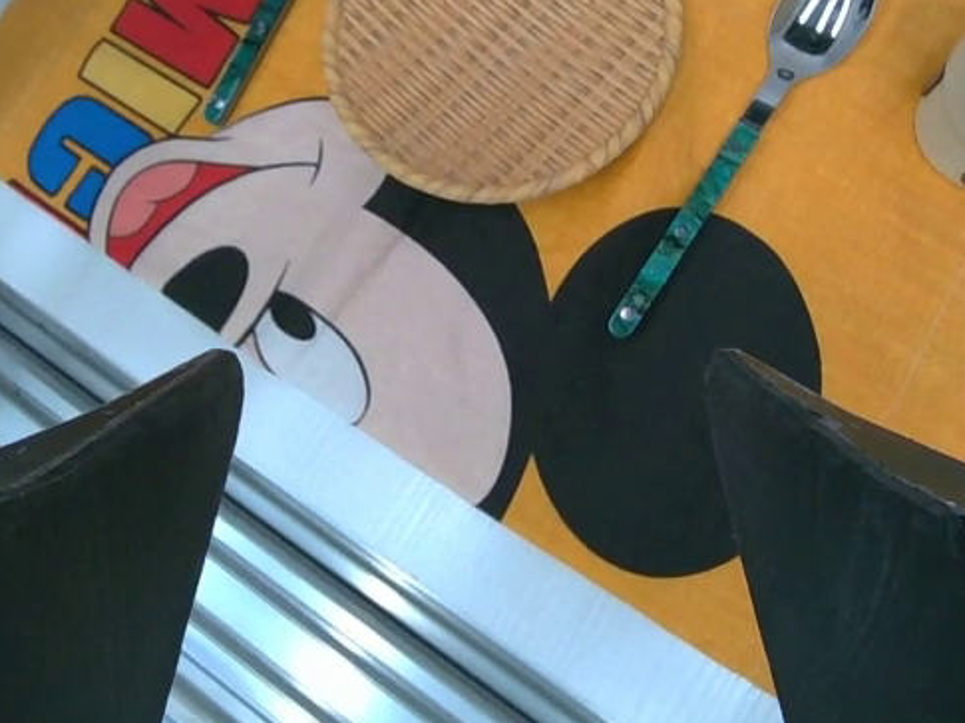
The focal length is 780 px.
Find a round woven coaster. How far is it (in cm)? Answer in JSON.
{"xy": [502, 32], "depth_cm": 40.3}
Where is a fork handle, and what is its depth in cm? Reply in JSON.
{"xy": [267, 14], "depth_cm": 42.0}
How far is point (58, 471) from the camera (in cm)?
8.7
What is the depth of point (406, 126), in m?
0.390
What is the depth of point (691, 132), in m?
0.378
